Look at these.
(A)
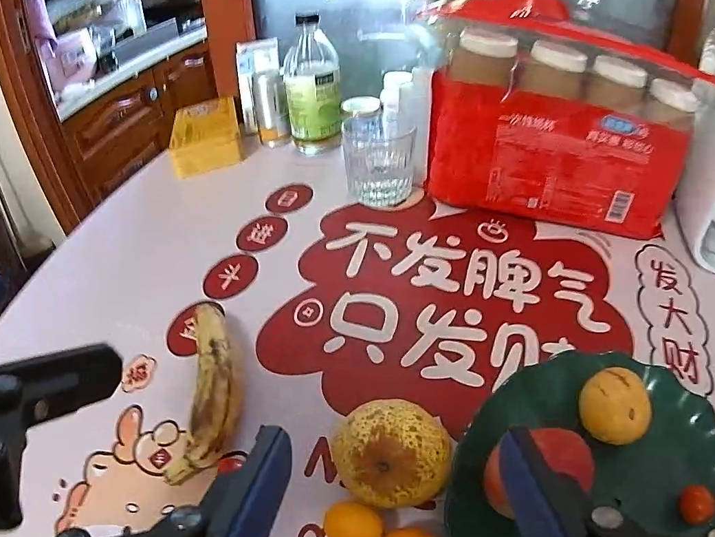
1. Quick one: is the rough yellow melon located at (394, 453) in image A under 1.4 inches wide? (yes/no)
No.
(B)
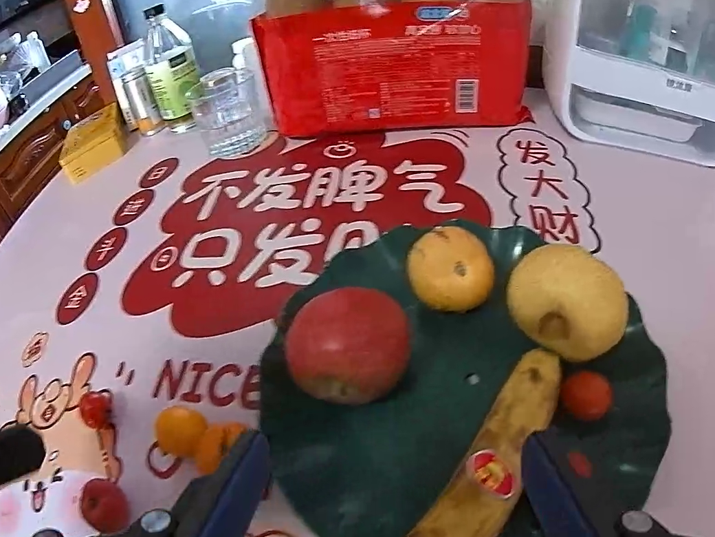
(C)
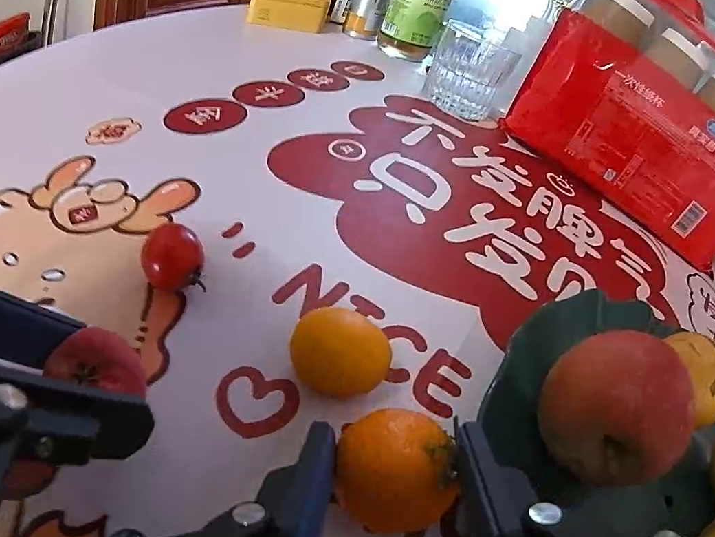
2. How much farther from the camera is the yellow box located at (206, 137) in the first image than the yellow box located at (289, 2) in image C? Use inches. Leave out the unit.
3.8
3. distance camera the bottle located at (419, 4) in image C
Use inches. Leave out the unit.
15.7
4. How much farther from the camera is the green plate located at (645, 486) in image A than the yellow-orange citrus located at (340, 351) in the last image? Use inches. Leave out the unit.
4.2
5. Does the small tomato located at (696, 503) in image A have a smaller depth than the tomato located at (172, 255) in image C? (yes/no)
No.
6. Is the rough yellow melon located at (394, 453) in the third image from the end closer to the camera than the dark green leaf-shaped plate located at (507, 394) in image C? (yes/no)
No.
